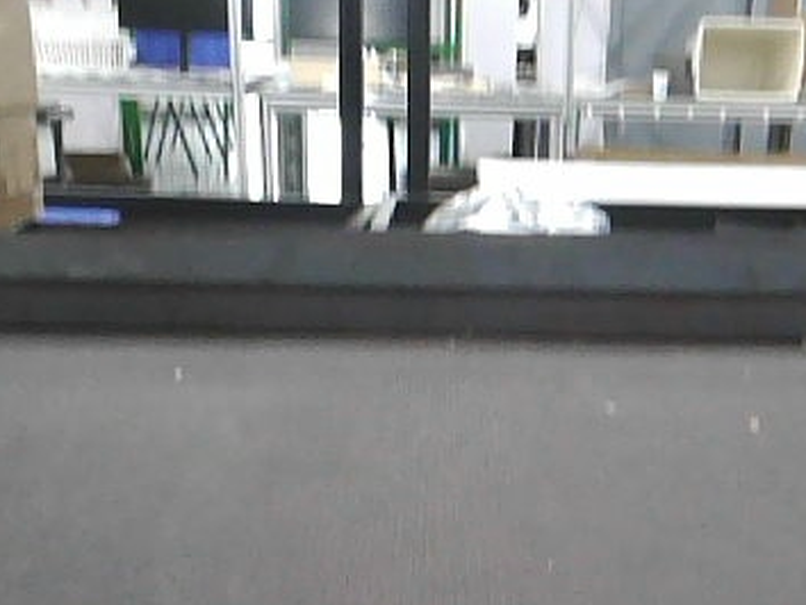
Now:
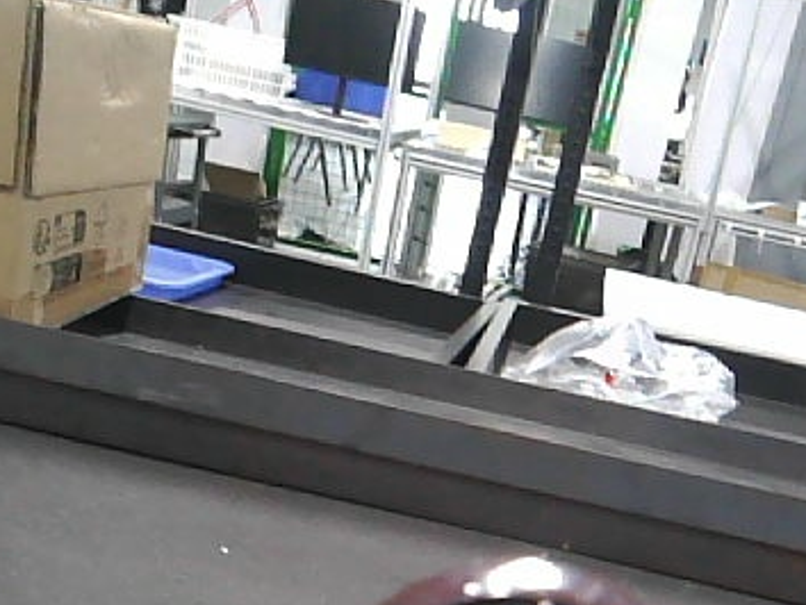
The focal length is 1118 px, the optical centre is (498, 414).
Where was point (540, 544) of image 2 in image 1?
[448, 332]
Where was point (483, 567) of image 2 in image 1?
moved
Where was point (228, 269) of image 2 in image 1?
[118, 215]
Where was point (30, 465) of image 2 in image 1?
out of view
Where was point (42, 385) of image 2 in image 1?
out of view
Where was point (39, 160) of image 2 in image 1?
out of view
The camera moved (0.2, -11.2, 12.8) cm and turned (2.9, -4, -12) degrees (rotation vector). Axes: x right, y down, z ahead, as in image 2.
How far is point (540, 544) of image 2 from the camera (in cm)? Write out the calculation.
Same point in image 1: (448, 332)
Lens distortion: small
Without the rotation = (448, 332) rotated by (-2.9, 4, 12) degrees = (538, 388)
Parallax in y = 388 - 544 = -156 px
Pixels from centre = 388 - 414 = -26 px
Depth = (focal length · move down - pixels from centre · move ahead) / parallax = (1118 · (-11.2) - (-26) · 12.8) / (-156) = (-12521.6 - (-332.8)) / (-156) = -12188.8 / (-156) = 78.1 cm
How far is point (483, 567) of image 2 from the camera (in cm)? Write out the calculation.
Same point in image 1: it moved, so can't triangulate
Depth by eye ≈ 10.3 cm
